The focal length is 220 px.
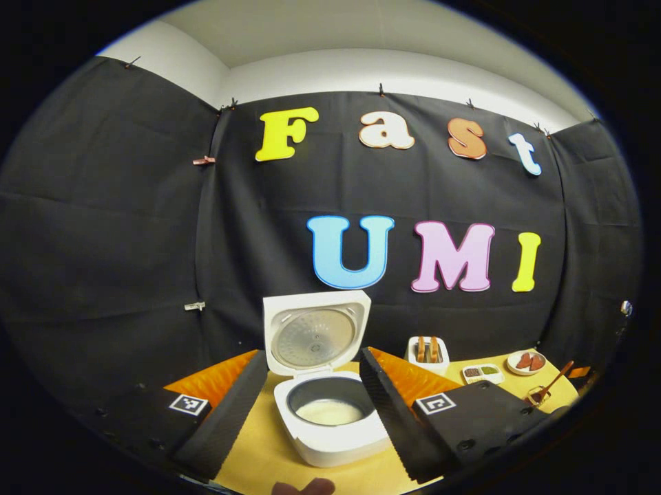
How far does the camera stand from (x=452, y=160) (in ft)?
2.499

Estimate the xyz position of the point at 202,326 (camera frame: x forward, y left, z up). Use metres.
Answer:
(0.816, 0.570, -0.408)

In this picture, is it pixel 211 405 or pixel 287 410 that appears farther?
pixel 287 410

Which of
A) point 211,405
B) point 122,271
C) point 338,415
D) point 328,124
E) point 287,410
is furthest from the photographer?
point 328,124

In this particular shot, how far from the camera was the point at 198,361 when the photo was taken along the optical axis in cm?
74.1

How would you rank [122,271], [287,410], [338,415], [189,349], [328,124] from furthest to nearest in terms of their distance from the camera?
[328,124]
[189,349]
[122,271]
[338,415]
[287,410]

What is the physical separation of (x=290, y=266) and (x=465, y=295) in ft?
2.339

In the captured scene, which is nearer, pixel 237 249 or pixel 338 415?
pixel 338 415

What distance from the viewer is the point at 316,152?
0.864 m

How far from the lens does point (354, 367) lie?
2.332ft

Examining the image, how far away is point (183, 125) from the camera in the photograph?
691 millimetres

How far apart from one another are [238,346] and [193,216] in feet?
2.334

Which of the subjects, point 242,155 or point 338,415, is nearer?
point 338,415

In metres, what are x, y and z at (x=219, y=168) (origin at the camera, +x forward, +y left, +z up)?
(0.881, 0.514, 0.432)

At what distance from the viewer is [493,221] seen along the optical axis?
70.9cm

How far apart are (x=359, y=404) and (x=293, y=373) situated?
0.691 feet

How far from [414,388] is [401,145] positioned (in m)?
0.959

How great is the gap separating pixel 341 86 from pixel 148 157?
3.333 feet

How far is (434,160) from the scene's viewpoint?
2.555 feet

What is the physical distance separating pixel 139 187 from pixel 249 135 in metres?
0.597

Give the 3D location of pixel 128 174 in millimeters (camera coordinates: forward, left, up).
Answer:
(479, 689, 299)

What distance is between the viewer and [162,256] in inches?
25.79

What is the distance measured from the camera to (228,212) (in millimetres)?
873
